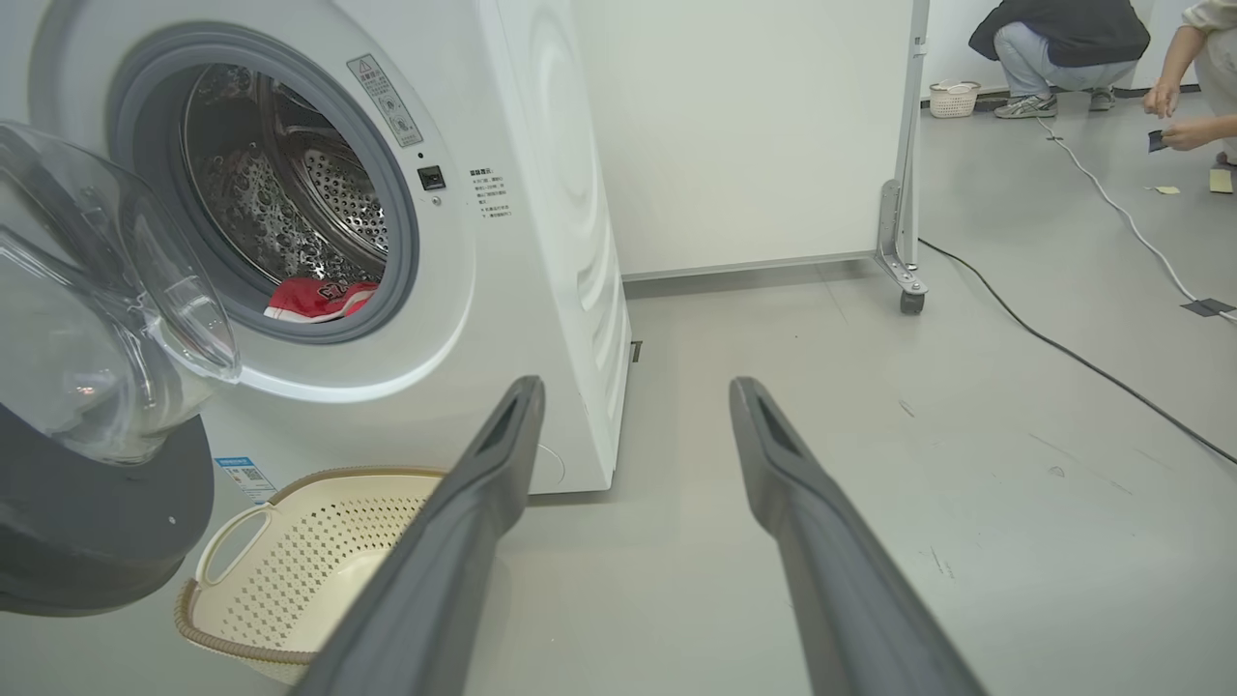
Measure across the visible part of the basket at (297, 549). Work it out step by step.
Physical size ≈ 25.2 cm
Endpoints: (222, 654), (355, 469)
Apparent size = √((355 − 222)² + (654 − 469)²) = 228 px
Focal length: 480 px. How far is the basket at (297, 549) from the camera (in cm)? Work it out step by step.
Depth = focal length × physical size / apparent size = 480 × 25.2 / 228 = 53.1 cm
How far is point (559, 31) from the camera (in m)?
0.624
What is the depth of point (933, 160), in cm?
183.1
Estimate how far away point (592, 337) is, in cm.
65.3
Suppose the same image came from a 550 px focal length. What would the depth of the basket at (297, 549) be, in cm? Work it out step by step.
Depth = focal length × physical size / apparent size = 550 × 25.2 / 228 = 60.8 cm
